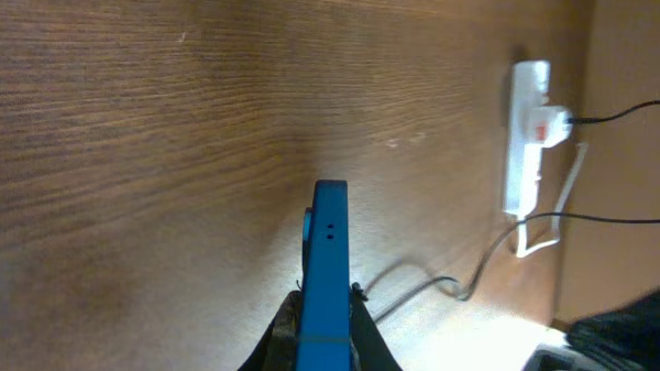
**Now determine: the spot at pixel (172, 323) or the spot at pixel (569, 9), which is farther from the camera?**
the spot at pixel (569, 9)

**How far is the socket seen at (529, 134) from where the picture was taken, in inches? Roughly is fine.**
~18 inches

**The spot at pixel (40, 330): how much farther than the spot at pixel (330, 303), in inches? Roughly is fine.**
~3 inches

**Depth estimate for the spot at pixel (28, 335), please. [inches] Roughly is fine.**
~6 inches

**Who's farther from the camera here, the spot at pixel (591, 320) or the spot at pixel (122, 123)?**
the spot at pixel (591, 320)

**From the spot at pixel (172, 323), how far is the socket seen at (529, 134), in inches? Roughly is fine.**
~18 inches

